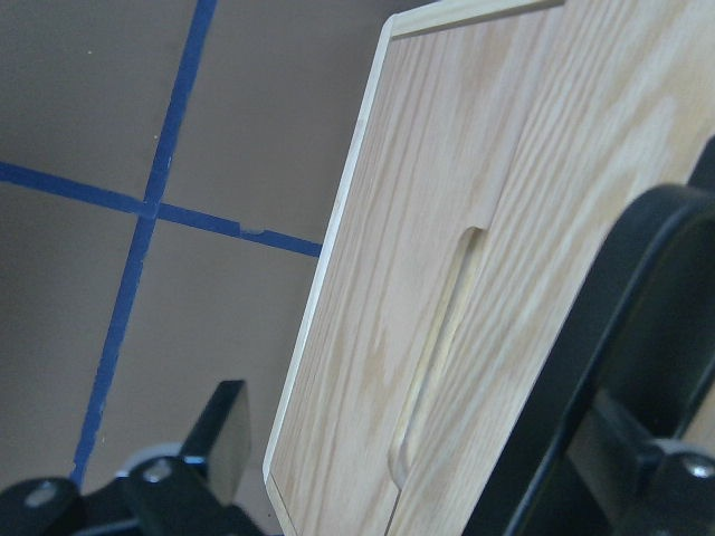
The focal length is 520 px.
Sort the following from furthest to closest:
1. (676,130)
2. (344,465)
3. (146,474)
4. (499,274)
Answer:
(344,465), (499,274), (676,130), (146,474)

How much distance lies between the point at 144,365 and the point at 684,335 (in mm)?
307

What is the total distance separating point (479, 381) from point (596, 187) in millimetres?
83

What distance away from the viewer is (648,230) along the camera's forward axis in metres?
0.12

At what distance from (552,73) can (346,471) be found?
0.22 m

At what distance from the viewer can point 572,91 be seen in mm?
182

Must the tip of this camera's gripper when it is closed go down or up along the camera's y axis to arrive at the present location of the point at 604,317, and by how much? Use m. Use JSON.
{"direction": "up", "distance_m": 0.027}

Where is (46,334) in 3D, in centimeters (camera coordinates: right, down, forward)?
(-18.8, 4.0, 30.6)

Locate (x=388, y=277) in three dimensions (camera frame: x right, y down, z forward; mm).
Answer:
(11, 6, 275)

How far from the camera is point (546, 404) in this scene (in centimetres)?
13.3

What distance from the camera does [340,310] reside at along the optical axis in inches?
12.65

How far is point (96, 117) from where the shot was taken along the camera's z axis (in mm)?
284

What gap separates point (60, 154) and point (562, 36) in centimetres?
25.6

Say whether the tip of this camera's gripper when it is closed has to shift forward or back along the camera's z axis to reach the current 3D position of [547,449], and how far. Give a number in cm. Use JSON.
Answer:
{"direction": "back", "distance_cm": 3.0}

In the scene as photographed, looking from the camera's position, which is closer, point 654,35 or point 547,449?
point 547,449

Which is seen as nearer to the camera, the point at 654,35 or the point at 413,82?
the point at 654,35

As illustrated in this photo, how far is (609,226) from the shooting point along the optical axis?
162mm

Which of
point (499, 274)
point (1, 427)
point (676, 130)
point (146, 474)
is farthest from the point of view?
point (1, 427)

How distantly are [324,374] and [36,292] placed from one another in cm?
17.3

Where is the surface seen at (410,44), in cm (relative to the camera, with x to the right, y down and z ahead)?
(2.5, -12.6, 29.6)

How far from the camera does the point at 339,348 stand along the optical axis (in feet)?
1.03

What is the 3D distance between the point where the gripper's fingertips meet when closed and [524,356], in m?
0.05

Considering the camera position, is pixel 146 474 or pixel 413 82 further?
pixel 413 82

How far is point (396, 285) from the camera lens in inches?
10.50

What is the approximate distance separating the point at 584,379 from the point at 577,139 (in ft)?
0.29

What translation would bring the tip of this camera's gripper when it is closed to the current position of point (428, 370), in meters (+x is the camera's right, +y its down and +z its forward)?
(0.016, 0.008, 0.073)

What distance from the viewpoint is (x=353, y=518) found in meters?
0.27
